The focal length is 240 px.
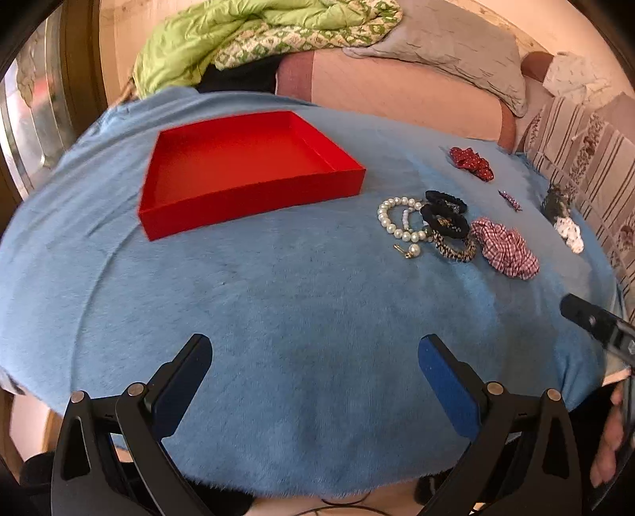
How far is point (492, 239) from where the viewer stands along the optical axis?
0.21 meters

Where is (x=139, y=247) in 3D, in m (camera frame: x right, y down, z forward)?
(-0.168, -0.017, 0.187)

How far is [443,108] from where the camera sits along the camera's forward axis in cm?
53.8

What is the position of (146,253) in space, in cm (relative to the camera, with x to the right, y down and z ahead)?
(-15.5, -1.1, 18.5)

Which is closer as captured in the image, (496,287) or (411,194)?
(496,287)

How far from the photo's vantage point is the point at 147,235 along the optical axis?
0.19 m

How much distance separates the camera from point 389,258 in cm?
21.3

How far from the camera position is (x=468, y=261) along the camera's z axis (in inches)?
8.18

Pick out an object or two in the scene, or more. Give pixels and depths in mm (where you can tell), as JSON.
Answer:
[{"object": "braided band", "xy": [454, 248]}, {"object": "small pearl earring", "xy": [411, 250], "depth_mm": 215}, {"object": "checked scrunchie", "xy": [508, 248], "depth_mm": 206}, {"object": "pearl bracelet", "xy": [400, 222]}, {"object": "blue cloth", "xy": [301, 317], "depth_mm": 167}, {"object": "red tray", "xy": [253, 202], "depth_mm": 221}]

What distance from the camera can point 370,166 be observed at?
0.33 m

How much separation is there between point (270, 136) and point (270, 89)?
38.5cm

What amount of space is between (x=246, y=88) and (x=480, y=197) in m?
0.66

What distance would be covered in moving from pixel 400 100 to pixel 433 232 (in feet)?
1.78

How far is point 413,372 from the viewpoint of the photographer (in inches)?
5.83

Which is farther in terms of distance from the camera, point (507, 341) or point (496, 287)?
point (496, 287)

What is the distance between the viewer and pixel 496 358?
15.0cm

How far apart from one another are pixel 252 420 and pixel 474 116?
0.88 m

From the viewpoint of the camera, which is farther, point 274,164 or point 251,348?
point 274,164
